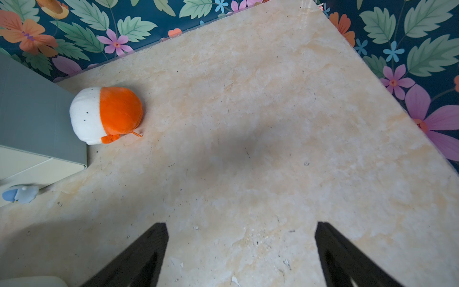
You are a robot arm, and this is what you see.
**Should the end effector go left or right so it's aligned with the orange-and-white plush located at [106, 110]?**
left

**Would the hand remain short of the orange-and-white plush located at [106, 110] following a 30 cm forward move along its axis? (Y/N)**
N

